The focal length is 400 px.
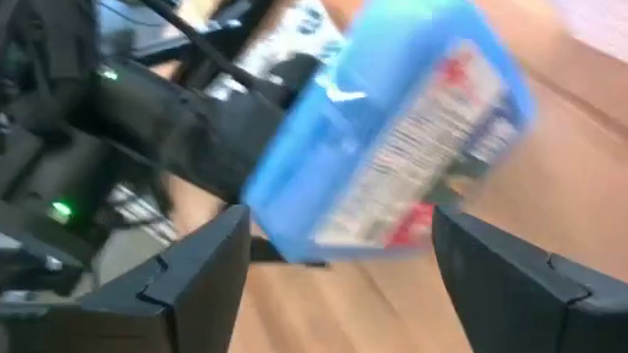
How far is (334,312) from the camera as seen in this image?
0.33m

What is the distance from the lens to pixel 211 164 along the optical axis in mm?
244

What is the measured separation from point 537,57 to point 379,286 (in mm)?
197

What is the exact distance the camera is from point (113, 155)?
24.1 centimetres

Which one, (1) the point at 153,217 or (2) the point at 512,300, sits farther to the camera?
(1) the point at 153,217

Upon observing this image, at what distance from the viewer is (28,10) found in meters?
0.20

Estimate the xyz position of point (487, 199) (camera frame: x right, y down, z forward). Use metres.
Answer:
(0.117, 0.015, 0.267)

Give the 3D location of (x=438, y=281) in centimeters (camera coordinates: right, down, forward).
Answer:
(8.7, 7.3, 27.9)

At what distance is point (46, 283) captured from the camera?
0.58 m

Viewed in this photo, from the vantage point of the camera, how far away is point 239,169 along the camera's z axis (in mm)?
236

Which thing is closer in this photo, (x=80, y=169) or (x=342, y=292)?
(x=80, y=169)

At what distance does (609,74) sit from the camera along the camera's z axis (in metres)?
0.23

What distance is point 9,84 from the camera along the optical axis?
8.14 inches

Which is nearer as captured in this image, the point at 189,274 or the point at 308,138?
the point at 189,274

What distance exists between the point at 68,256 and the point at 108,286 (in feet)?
0.64

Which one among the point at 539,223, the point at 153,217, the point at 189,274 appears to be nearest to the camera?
the point at 189,274

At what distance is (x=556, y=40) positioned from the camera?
253 mm

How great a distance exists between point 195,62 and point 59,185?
0.924 ft

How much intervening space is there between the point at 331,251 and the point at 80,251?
0.15 metres

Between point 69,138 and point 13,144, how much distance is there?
0.03 metres

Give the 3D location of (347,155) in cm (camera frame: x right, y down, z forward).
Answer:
(1.3, -0.8, 15.5)

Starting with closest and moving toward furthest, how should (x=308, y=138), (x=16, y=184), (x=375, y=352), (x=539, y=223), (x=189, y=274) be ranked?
(x=189, y=274) → (x=308, y=138) → (x=16, y=184) → (x=539, y=223) → (x=375, y=352)

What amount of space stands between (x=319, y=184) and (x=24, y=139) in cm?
17.1
